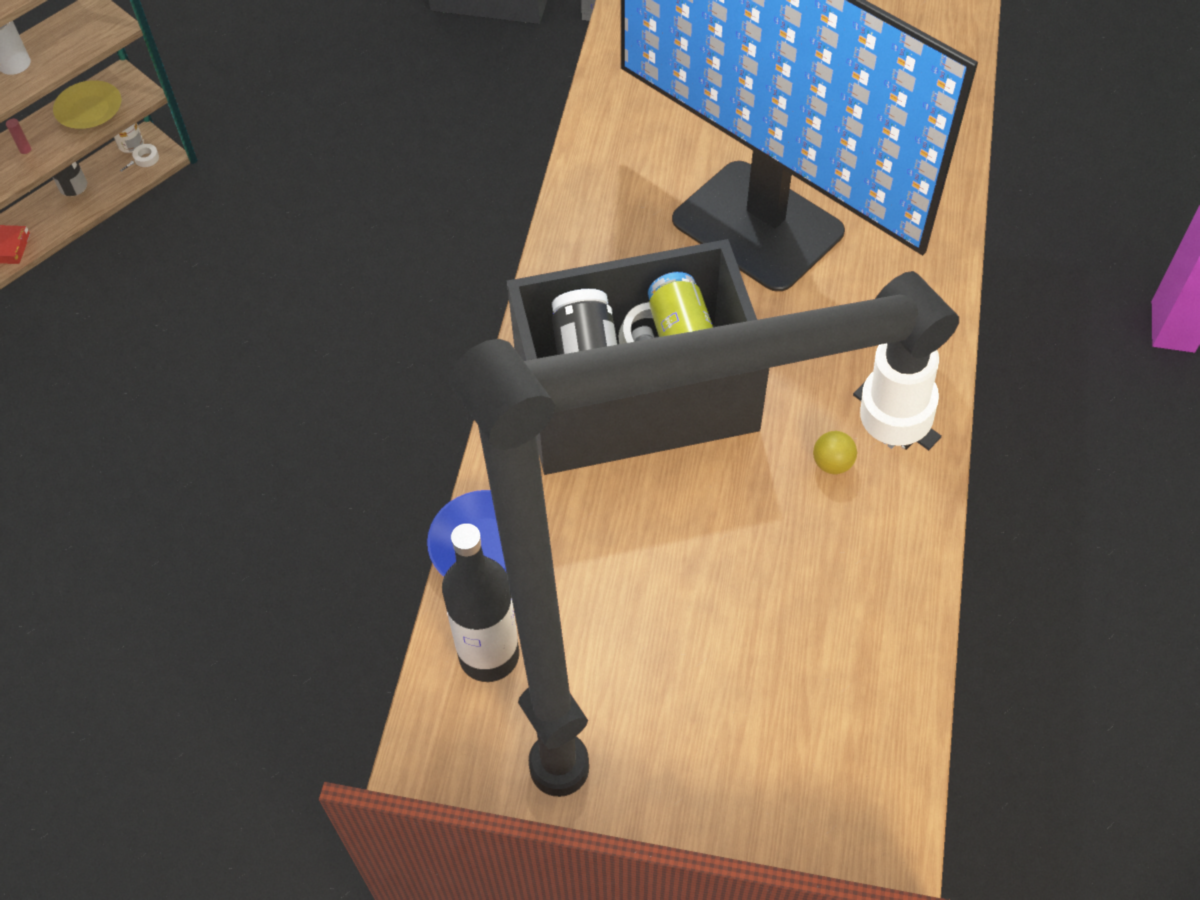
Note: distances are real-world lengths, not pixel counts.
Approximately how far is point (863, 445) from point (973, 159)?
0.565 meters

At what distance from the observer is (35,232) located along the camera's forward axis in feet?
10.702

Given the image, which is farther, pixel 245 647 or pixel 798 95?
pixel 245 647

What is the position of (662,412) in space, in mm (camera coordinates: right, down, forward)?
(81, -48, 1832)

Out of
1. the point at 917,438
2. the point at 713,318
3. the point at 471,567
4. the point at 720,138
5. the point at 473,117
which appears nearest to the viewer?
the point at 917,438

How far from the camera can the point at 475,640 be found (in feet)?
5.366

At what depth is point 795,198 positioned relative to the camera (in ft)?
7.012

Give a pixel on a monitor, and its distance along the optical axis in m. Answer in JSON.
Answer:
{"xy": [805, 119], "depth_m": 1.879}

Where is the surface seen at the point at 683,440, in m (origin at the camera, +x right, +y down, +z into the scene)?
(0.112, -0.013, 1.902)

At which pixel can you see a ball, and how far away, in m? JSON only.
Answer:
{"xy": [835, 452], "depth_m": 1.845}

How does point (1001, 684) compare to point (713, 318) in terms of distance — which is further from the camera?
point (1001, 684)

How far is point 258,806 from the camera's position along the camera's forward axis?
8.360ft

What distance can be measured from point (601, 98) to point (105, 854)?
1.565 meters

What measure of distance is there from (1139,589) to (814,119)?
1364 mm

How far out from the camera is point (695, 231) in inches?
82.90

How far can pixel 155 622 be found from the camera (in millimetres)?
2746

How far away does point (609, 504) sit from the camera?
1.870 meters

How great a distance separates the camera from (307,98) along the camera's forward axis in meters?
3.503

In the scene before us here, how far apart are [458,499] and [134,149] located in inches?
76.38
